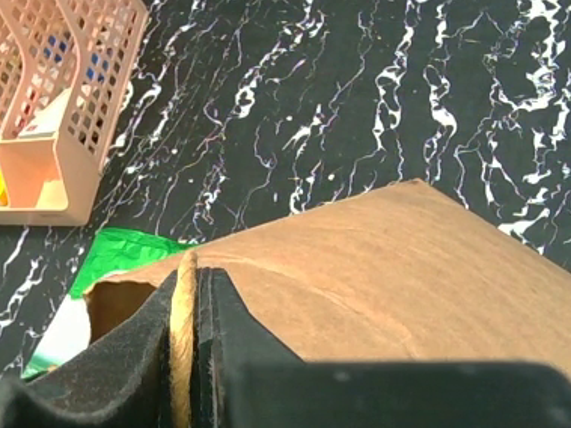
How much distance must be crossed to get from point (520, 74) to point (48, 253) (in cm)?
52.7

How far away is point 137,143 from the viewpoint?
687 mm

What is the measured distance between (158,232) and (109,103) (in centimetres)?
19.1

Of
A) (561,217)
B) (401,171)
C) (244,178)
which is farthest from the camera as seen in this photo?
(244,178)

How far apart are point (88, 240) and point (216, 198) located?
0.509ft

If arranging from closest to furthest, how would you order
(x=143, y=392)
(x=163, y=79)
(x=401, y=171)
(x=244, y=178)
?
(x=143, y=392)
(x=401, y=171)
(x=244, y=178)
(x=163, y=79)

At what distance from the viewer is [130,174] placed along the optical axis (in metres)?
0.668

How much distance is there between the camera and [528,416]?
0.034 metres

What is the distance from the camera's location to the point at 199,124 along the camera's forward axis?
67.2 cm

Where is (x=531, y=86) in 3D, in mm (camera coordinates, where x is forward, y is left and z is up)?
(577, -228, 119)

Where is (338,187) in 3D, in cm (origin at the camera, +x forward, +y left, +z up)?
(58.6, -5.0, 2.6)

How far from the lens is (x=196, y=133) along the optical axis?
668 mm

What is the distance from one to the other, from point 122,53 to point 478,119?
428 mm

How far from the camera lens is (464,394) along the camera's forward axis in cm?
3.4

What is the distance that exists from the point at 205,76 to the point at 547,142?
0.375 m

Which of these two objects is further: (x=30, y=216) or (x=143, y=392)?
(x=30, y=216)

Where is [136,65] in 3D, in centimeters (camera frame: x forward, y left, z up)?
(74.7, 19.3, 19.1)

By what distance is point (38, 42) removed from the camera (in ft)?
2.278

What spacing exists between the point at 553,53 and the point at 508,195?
15.7 centimetres

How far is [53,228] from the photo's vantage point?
2.183ft

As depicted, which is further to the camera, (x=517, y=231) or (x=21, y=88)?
(x=21, y=88)

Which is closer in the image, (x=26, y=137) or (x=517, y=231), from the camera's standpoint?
(x=517, y=231)

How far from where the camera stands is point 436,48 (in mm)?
626
